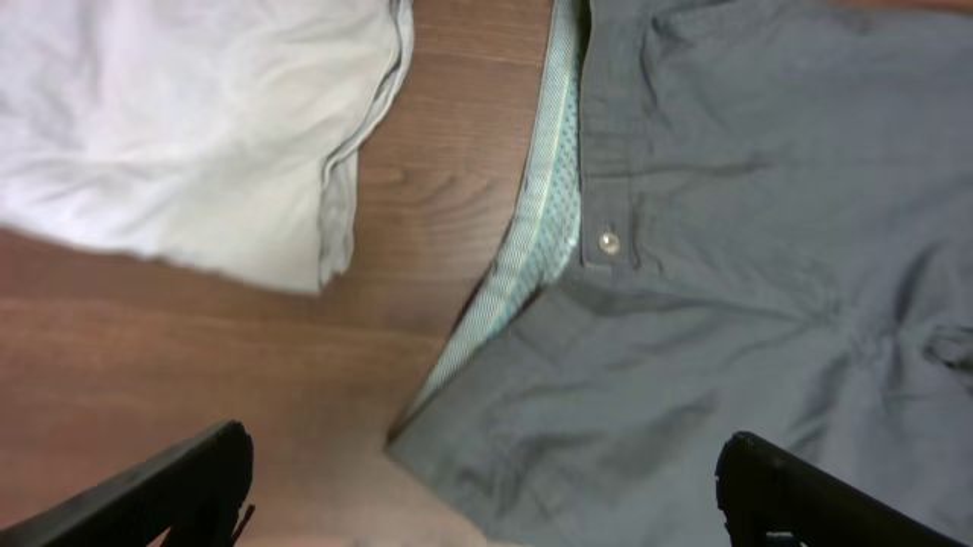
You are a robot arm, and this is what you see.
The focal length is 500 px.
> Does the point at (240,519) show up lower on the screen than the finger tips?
Yes.
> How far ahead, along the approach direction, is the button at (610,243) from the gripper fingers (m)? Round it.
It's 0.28 m.
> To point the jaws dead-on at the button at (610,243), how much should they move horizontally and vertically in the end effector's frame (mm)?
You'd move 95 mm right and 75 mm down.
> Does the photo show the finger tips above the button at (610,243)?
No.
